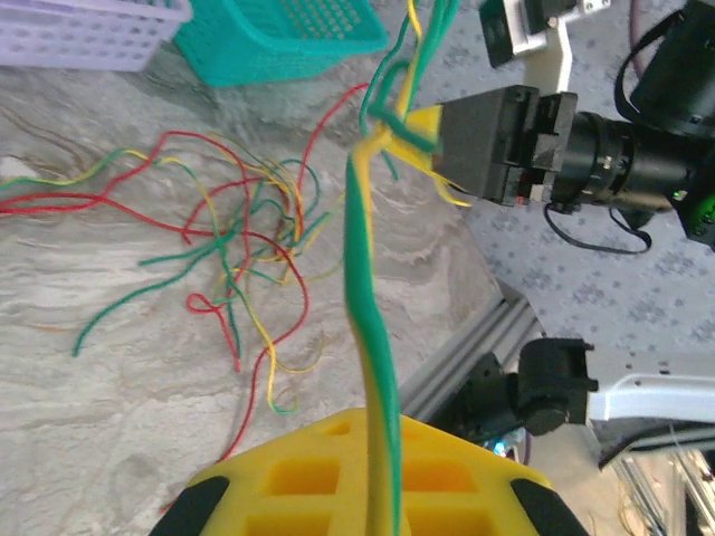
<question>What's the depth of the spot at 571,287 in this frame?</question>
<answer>about 74.0 cm</answer>
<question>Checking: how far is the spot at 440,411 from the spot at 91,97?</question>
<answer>about 45.7 cm</answer>
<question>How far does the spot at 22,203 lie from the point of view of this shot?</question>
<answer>about 28.4 cm</answer>
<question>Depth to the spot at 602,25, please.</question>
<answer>about 61.8 cm</answer>
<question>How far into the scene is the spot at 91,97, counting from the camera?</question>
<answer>about 34.8 cm</answer>
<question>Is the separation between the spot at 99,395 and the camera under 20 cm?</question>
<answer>no</answer>
